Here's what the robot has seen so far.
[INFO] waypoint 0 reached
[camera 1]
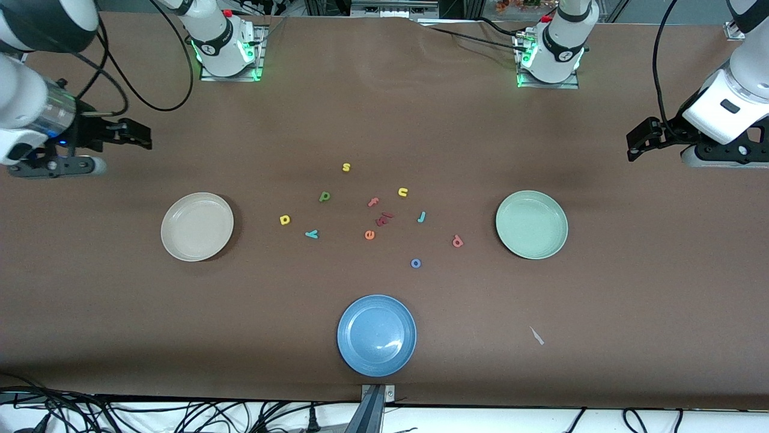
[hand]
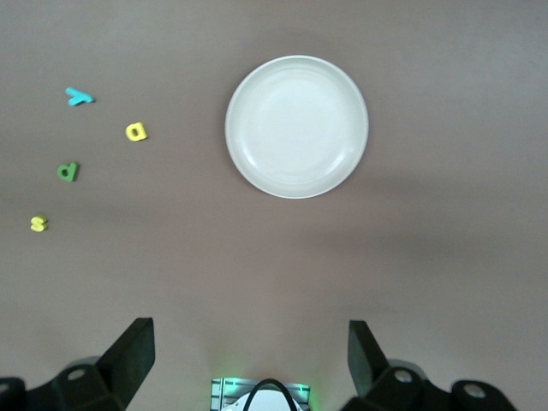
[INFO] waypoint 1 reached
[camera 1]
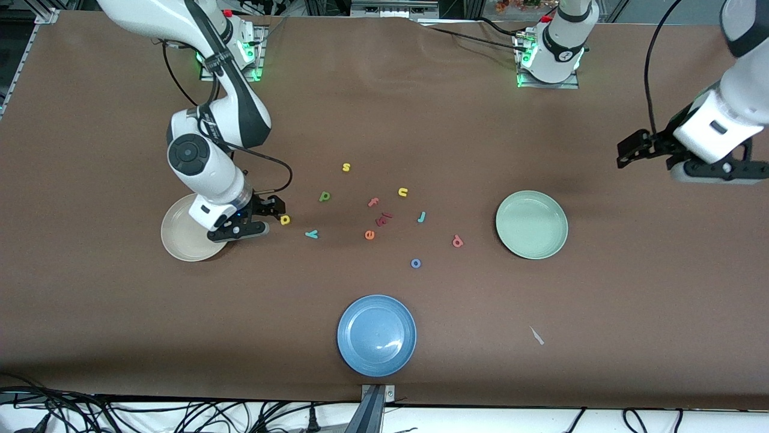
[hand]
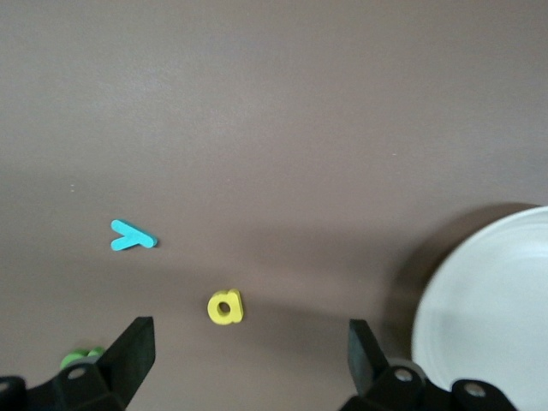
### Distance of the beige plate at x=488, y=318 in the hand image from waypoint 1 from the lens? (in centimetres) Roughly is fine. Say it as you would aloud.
Twenty-five centimetres

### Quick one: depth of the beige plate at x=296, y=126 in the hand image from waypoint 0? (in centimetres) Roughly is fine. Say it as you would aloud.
Forty-eight centimetres

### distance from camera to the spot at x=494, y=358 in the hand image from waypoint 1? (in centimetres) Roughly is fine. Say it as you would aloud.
Twenty-five centimetres

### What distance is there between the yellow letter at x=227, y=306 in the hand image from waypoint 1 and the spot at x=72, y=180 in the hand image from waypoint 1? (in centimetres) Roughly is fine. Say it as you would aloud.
Fifteen centimetres

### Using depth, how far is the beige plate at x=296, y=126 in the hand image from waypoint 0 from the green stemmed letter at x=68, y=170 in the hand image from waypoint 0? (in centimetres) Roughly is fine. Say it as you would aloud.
Thirty-six centimetres

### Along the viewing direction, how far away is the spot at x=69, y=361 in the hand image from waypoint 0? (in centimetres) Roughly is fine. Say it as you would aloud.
Sixty-three centimetres

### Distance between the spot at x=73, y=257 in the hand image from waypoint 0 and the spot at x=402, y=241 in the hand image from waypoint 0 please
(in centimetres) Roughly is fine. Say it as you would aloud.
Fifty-five centimetres

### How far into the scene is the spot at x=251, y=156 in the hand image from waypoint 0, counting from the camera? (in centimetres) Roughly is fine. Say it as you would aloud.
Forty-nine centimetres

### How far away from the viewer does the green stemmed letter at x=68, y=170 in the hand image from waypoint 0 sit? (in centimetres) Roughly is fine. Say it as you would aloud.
Fifty-one centimetres

